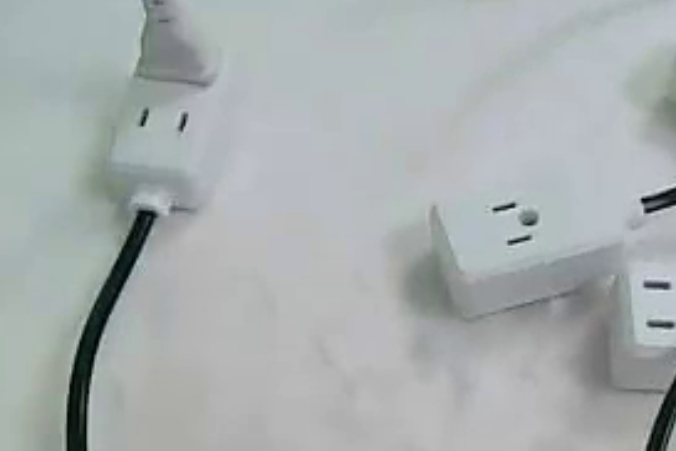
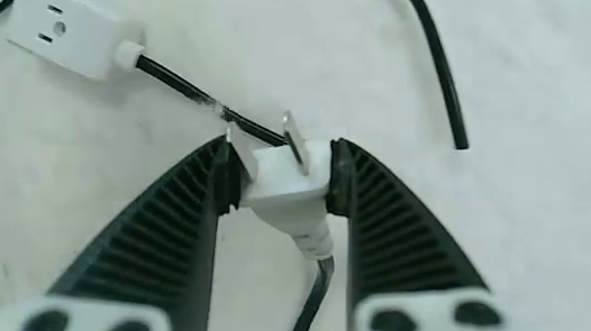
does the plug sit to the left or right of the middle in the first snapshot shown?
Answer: right
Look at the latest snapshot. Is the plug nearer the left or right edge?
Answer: left
